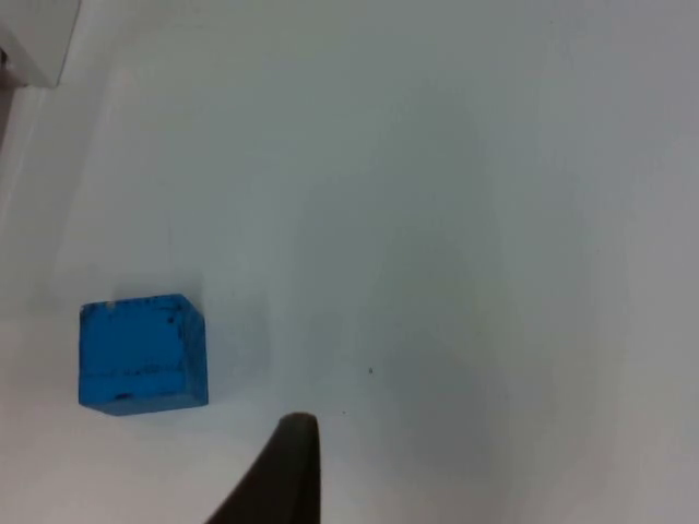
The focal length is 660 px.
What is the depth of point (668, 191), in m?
0.402
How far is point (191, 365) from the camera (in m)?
0.331
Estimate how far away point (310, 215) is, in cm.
39.6
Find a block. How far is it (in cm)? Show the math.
Location: (143, 350)
Edge pixels: (78, 358), (205, 351)
Apparent size = √((205 - 78)² + (358 - 351)²) = 127 px
Physical size ≈ 6.4 cm
Depth = focal length · physical size / apparent size = 660 · 6.4 / 127 = 33.3 cm
